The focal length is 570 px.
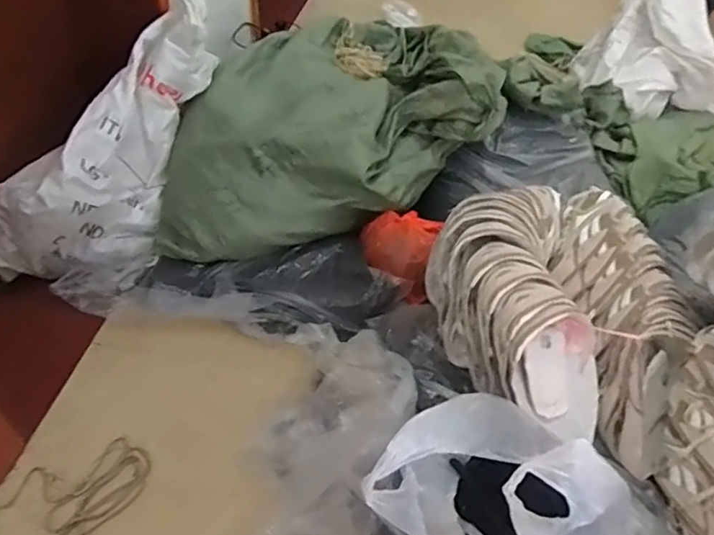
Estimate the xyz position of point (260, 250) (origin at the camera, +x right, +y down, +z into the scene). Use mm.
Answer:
(-208, -37, 1243)

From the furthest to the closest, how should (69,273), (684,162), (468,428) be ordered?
(684,162)
(69,273)
(468,428)

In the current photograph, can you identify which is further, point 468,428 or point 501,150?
point 501,150

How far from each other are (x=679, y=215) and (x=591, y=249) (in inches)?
14.50

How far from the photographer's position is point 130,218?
1195 millimetres

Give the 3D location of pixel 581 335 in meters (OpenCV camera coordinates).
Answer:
(0.360, 0.108, 0.925)

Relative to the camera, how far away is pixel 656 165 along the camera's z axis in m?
1.431

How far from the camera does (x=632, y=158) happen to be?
149.6 cm

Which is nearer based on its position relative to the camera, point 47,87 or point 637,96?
point 47,87

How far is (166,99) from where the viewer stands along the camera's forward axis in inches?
47.70

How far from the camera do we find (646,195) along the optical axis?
1.384 meters

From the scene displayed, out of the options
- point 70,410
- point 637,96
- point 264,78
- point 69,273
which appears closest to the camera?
point 70,410

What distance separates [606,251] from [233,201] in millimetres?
763

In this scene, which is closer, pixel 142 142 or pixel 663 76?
pixel 142 142

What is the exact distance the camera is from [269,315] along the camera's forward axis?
1.175 meters

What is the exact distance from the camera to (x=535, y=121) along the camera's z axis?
1.423 m

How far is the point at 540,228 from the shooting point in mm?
1031

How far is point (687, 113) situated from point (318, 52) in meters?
1.241

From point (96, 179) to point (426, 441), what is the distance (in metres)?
0.803

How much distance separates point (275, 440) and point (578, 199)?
719 millimetres

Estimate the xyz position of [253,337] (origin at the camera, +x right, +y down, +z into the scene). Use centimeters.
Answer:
(-20.9, 14.1, 117.8)

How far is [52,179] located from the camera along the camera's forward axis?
1.054 m

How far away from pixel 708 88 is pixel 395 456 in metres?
1.675
